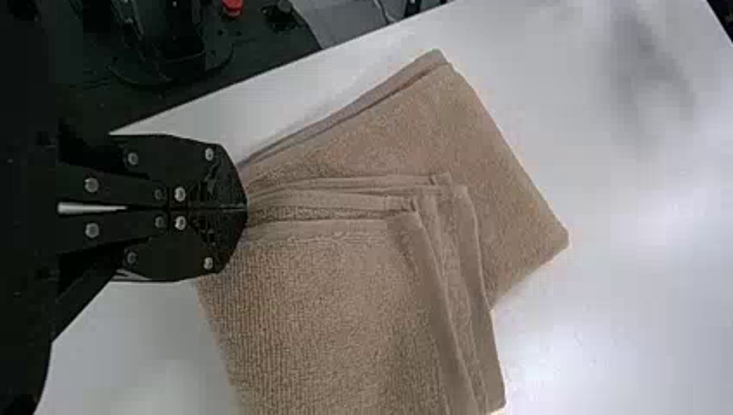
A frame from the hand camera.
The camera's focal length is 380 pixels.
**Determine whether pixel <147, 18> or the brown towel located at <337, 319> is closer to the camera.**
That would be the brown towel located at <337, 319>.

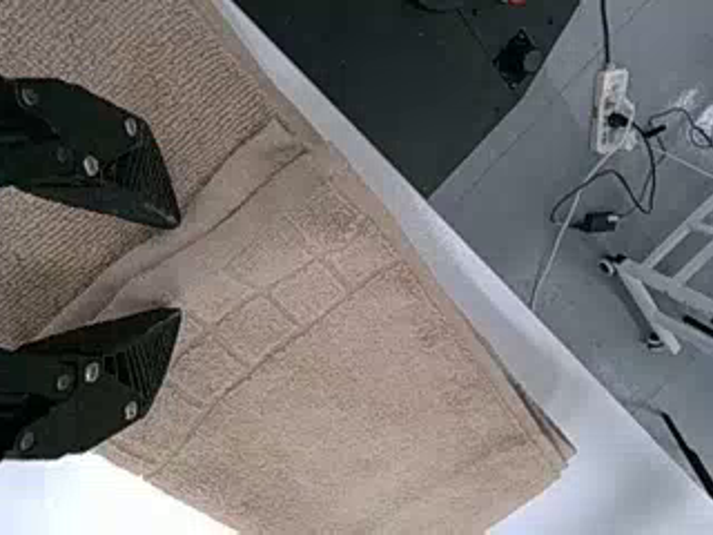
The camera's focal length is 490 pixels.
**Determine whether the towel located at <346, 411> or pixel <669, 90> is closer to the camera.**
That would be the towel located at <346, 411>.

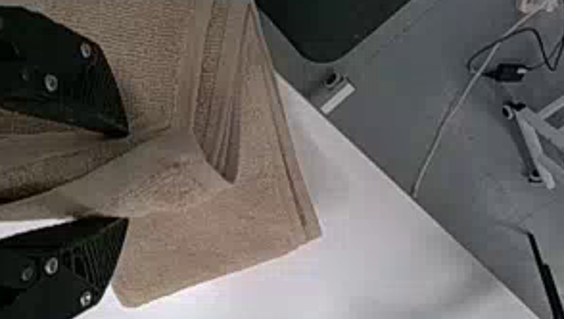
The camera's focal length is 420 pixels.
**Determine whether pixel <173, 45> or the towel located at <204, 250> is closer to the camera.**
That would be pixel <173, 45>.

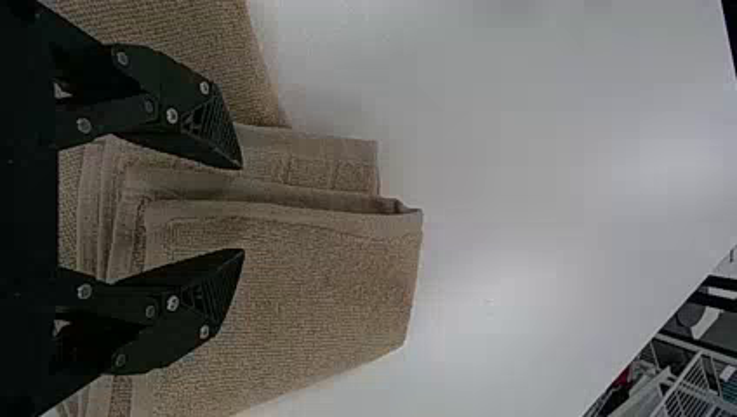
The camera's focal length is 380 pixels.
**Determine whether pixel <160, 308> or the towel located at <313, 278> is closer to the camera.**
That would be pixel <160, 308>.

